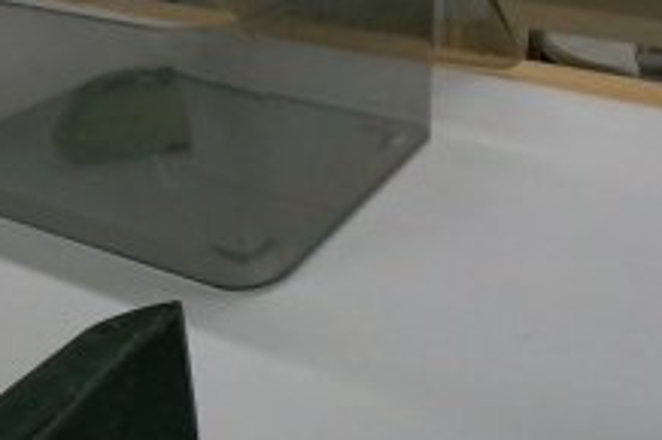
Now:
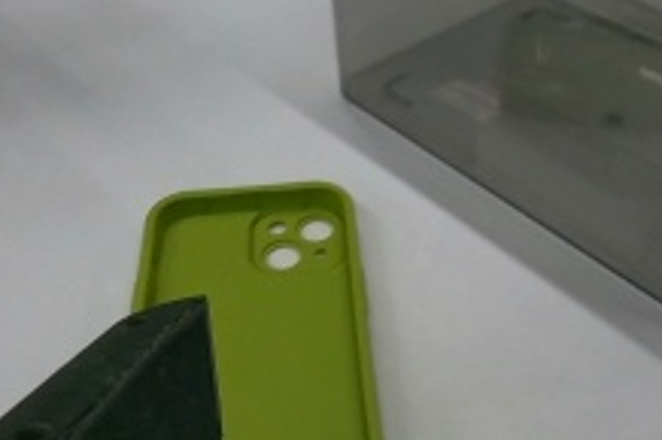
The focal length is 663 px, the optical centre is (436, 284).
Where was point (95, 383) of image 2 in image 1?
on the gripper
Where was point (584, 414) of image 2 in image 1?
hidden
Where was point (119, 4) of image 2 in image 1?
out of view
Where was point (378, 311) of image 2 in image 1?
out of view
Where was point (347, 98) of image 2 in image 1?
out of view
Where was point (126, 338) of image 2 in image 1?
on the gripper
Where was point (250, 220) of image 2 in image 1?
out of view
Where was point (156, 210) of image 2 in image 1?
out of view
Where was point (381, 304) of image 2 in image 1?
out of view
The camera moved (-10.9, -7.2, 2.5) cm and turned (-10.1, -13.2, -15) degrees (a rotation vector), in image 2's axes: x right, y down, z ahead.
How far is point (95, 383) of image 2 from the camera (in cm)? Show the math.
In image 1: it moves with the camera, so can't triangulate
Depth ≈ 7.0 cm
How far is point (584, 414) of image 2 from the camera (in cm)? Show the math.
In image 1: hidden, so can't triangulate
Depth ≈ 20.9 cm
